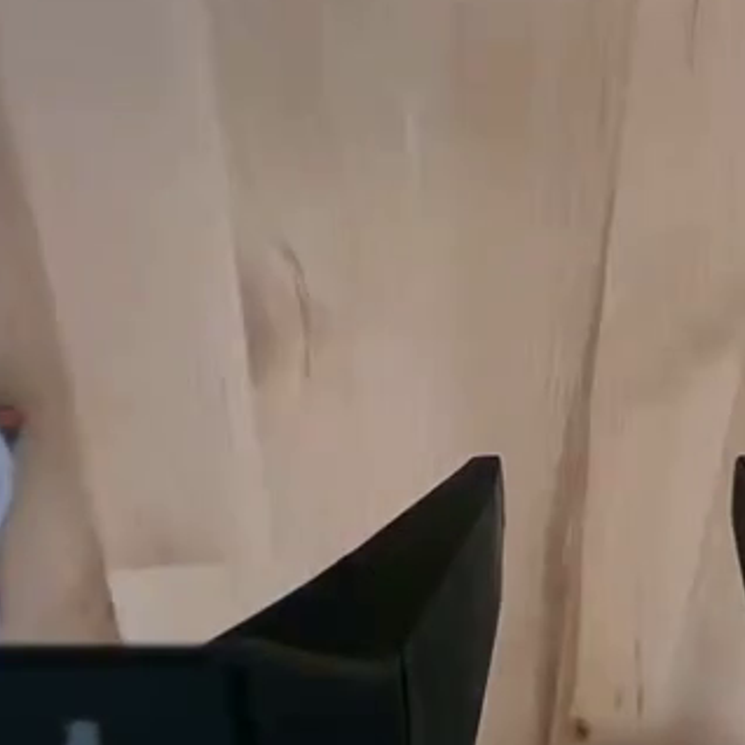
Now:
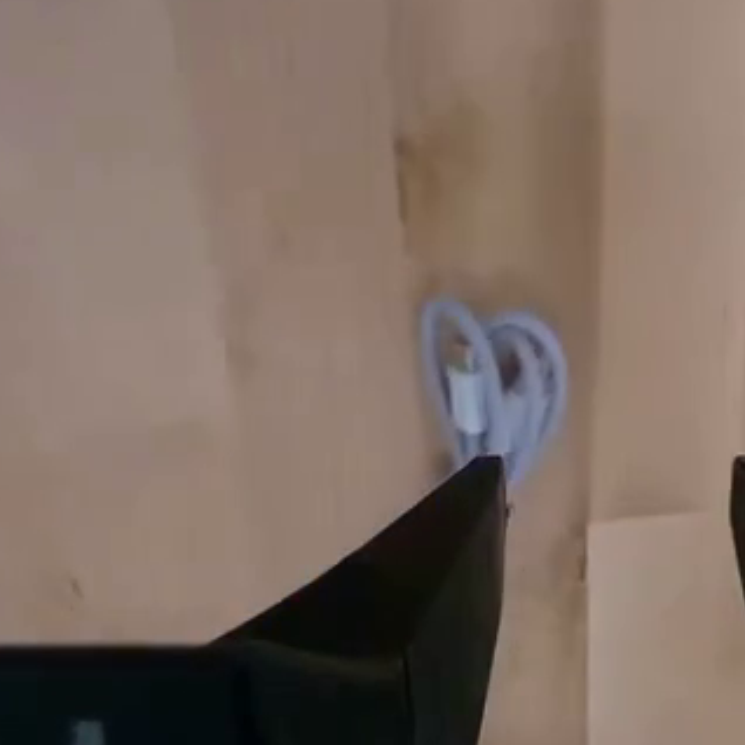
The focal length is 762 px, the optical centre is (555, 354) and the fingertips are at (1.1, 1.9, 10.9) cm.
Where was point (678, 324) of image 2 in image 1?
[169, 385]
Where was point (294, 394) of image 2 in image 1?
out of view
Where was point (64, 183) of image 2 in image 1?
out of view
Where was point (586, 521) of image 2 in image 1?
[104, 569]
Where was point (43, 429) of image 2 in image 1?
out of view
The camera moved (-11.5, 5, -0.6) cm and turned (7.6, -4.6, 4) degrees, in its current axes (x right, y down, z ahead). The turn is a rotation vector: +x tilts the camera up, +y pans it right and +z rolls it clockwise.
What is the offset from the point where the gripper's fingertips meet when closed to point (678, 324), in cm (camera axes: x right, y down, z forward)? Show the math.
Same point in image 1: (169, 385)
Lens distortion: small
With the camera's turn undone = (169, 385) rotated by (-7.6, 4.6, -4) degrees = (244, 509)
Shift in x = 244 - 678 = -434 px
Pixels from centre = 244 - 555 = -311 px
Depth = (focal length × move right - pixels from centre × move ahead) / shift = (762 × (-11.5) - (-311) × (-0.6)) / (-434) = (-8763 - 186.6) / (-434) = -8949.6 / (-434) = 20.6 cm
Right of the camera = (x - centre x) × depth / focal length = (678 - 555) × 20.6 / 762 = 3.3 cm
Down from the camera = (y - centre y) × depth / focal length = (324 - 354) × 20.6 / 762 = -0.8 cm
Offset = (right, down, depth) - fingertips = (3.3, -0.8, 20.6) - (1.1, 1.9, 10.9) = (2.2, -2.7, 9.7) cm
Between the fingers? no
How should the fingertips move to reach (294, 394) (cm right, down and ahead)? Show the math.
Same point in image 1: out of view, so can't triangulate
Depth ≈ 19.3 cm
Right of the camera = (x - centre x) × depth / focal length = (294 - 555) × 19.3 / 762 = -6.6 cm
Down from the camera = (y - centre y) × depth / focal length = (394 - 354) × 19.3 / 762 = 1.0 cm
Offset = (right, down, depth) - fingertips = (-6.6, 1.0, 19.3) - (1.1, 1.9, 10.9) = (-7.7, -0.9, 8.4) cm
Between the fingers? no
